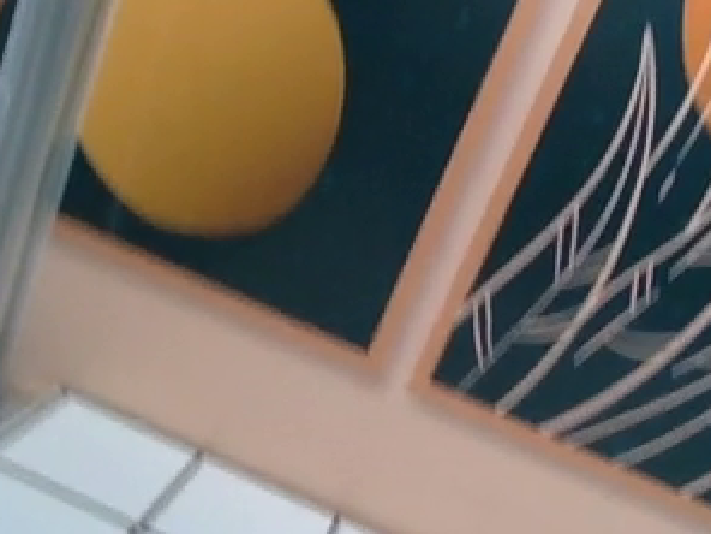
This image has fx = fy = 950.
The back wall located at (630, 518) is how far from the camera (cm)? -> Around 58.8 cm
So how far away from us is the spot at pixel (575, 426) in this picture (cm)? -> Around 58.1 cm
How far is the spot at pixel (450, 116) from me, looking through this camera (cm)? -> Around 55.1 cm
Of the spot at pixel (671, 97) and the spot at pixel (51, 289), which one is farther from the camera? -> The spot at pixel (51, 289)
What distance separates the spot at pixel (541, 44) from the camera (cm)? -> Around 53.1 cm
